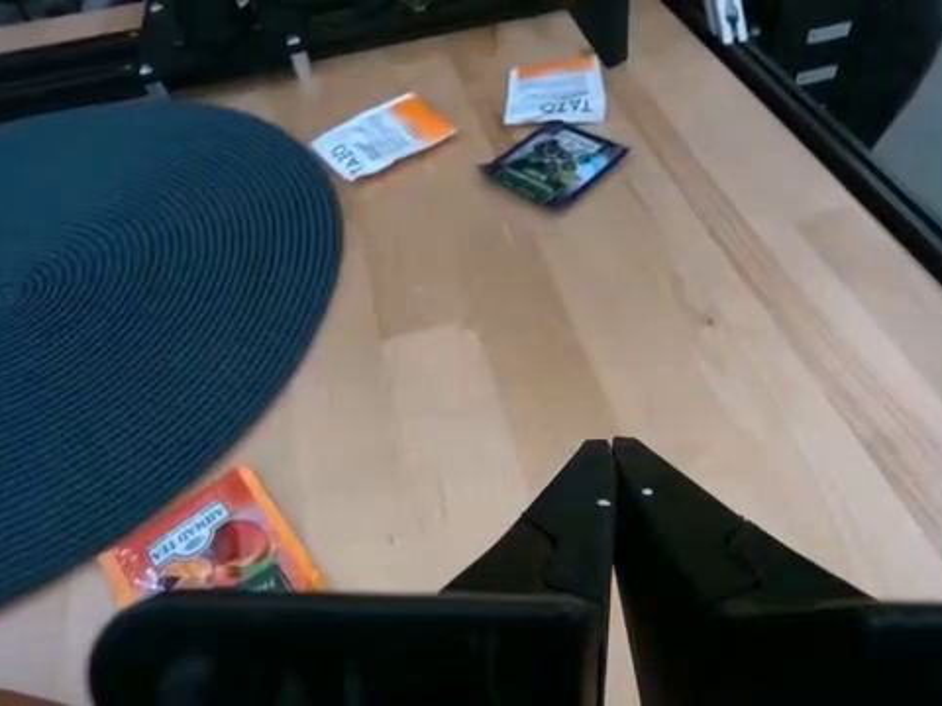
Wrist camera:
Distance from the claw tips to the red-orange sachet at (x=209, y=554) is estimated at 20.8cm.
To line the gripper up with the white-orange sachet at (x=381, y=136) in its own frame, it must move 5.1cm up.
To center on the white-orange sachet at (x=381, y=136), the arm must translate left.
Moving straight along its axis, the tool tip reaches the level of the white-orange sachet at (x=381, y=136) after 34.9cm.
